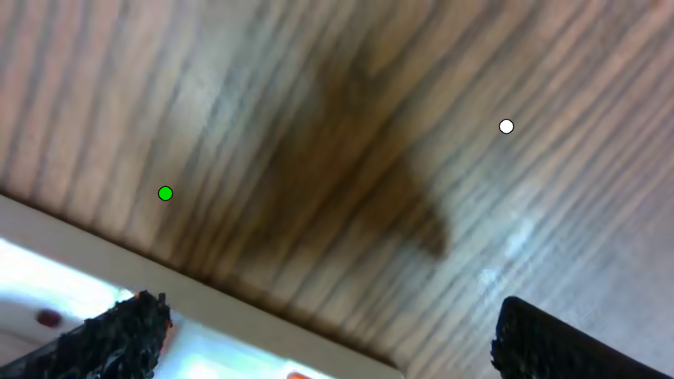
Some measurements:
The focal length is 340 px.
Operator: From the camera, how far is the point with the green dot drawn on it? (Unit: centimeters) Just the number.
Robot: 11.0
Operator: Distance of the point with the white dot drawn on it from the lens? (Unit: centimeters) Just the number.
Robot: 10.5
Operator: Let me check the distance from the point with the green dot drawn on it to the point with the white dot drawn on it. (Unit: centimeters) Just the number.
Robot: 11.0
